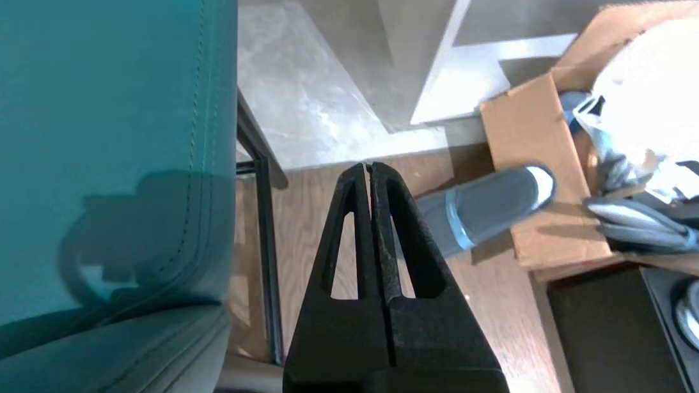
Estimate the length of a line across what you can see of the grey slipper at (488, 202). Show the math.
Physical size ≈ 9.0 cm
Opposite edges: (480, 178), (500, 233)
Apparent size = √((500 − 480)² + (233 − 178)²) = 59 px
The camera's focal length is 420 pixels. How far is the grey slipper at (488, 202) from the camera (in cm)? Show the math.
Distance = focal length × physical size ÷ apparent size = 420 × 9.0 ÷ 59 = 64.1 cm
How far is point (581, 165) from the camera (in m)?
0.62
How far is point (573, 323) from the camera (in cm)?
66.3
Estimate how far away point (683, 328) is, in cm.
47.7
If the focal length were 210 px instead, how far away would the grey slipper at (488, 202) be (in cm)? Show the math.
Distance = focal length × physical size ÷ apparent size = 210 × 9.0 ÷ 59 = 32.0 cm
